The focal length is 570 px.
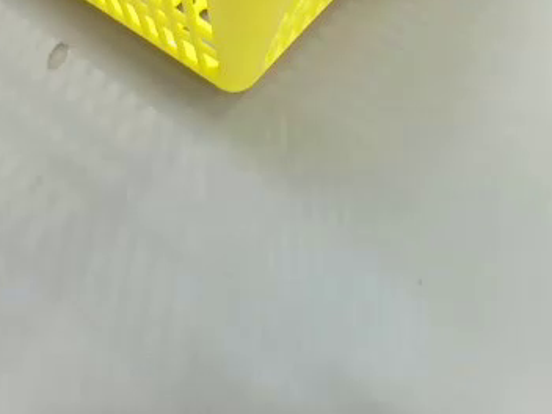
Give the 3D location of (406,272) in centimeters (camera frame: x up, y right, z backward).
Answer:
(-3.0, 6.2, -26.5)

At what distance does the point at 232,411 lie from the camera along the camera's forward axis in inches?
9.41

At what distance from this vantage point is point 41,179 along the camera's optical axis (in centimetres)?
26.1

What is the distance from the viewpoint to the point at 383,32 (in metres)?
0.301

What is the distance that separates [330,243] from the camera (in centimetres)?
26.5

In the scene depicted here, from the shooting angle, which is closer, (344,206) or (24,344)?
(24,344)

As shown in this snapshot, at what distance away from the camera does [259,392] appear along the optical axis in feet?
0.796

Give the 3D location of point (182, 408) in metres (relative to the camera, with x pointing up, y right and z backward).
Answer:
(-0.088, -0.042, -0.237)

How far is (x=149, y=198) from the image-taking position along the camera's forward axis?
263mm

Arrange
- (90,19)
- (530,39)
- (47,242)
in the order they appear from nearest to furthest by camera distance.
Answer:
(47,242)
(90,19)
(530,39)

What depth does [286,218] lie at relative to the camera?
0.874ft

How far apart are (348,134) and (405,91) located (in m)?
0.041

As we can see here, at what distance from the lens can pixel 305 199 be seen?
270mm

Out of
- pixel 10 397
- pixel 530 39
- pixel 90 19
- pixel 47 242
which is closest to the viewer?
pixel 10 397

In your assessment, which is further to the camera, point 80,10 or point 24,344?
point 80,10

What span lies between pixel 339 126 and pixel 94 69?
129mm

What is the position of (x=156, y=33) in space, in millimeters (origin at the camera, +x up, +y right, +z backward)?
(82, -56, -257)

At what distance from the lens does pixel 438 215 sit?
0.899 feet

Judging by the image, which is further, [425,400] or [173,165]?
[173,165]

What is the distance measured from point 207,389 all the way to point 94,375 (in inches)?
2.03

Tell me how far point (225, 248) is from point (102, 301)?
0.201ft

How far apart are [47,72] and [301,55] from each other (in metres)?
0.133

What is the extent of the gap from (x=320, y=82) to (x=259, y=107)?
0.115ft
